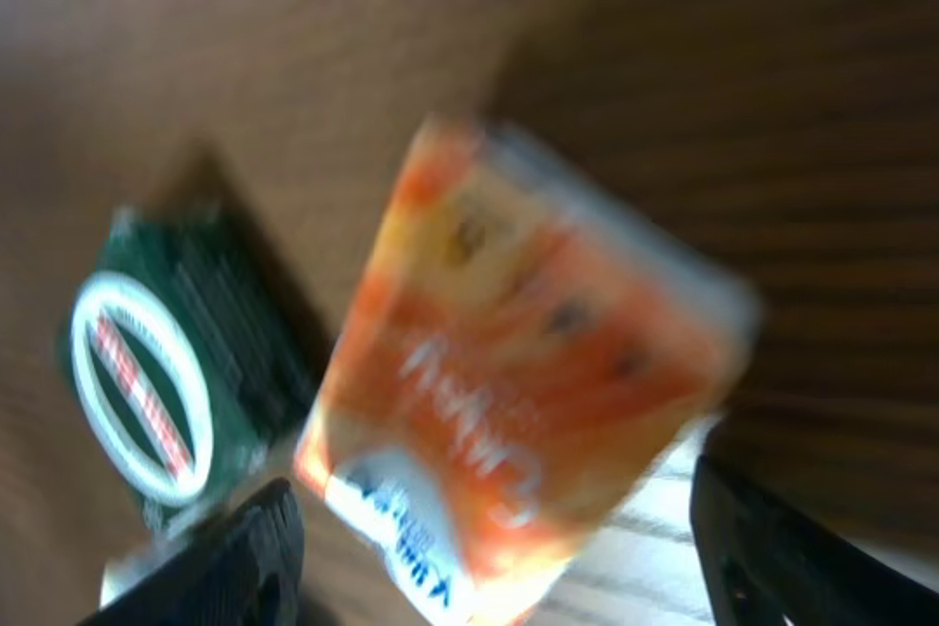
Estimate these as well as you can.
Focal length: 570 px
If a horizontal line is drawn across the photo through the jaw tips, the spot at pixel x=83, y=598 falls below it.
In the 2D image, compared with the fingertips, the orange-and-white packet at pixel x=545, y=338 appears higher.
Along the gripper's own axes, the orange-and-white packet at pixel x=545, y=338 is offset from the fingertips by 9 millimeters to the right, 38 millimeters up and 7 millimeters back.
